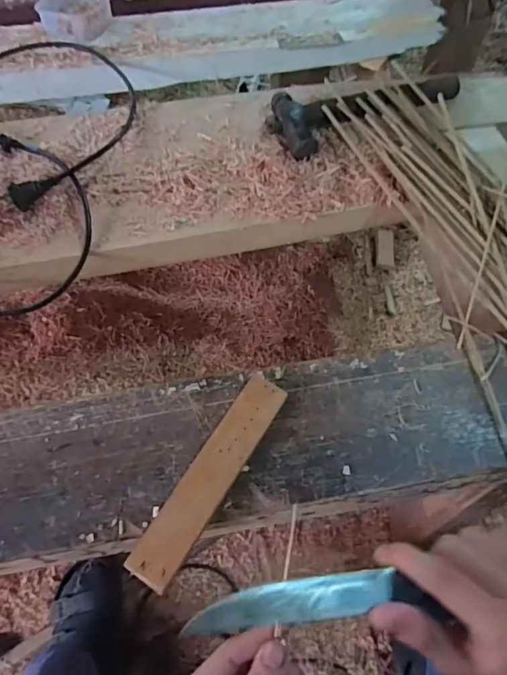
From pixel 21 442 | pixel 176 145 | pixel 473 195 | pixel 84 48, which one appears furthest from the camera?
pixel 84 48

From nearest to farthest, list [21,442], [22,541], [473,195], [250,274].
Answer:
[22,541] < [21,442] < [473,195] < [250,274]

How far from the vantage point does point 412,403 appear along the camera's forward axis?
42.1 cm

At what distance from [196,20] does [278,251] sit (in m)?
0.463

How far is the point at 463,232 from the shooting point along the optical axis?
49.7 centimetres

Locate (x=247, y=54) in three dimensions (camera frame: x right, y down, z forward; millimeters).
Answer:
(-10, -436, 734)

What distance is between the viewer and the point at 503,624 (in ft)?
0.834

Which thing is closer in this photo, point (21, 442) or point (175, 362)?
point (21, 442)

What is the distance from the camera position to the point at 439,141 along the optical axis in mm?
570

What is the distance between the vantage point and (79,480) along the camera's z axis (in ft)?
1.282

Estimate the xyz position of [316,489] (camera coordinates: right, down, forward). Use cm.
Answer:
(5.0, 12.2, 38.4)

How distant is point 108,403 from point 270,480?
0.522 ft

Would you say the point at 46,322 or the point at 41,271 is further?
the point at 46,322

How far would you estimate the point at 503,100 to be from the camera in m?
0.650

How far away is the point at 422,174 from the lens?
0.538 meters

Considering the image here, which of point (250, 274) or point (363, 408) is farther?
point (250, 274)

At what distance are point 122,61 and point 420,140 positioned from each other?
451 mm

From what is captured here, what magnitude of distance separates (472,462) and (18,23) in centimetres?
90.0

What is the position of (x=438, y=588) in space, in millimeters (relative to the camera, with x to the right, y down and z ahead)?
(104, 142, 269)

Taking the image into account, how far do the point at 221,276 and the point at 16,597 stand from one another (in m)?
0.694

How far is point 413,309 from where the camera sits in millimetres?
1092

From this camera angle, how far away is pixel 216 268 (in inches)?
40.84

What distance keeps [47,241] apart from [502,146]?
1.921 feet
